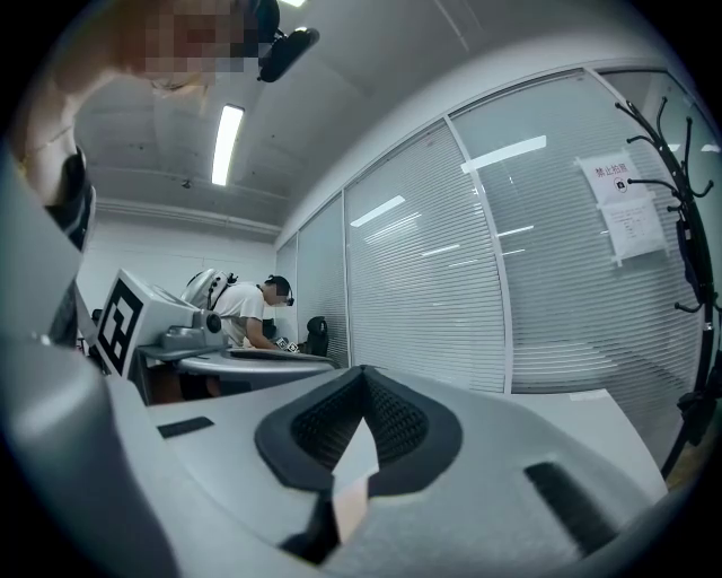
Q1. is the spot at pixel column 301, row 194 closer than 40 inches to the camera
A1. No.

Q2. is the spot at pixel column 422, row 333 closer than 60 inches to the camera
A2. Yes.

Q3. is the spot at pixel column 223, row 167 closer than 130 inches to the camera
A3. Yes.

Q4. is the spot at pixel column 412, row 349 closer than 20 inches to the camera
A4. No.

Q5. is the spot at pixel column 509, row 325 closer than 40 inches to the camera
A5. Yes.

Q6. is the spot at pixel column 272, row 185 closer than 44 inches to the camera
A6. No.

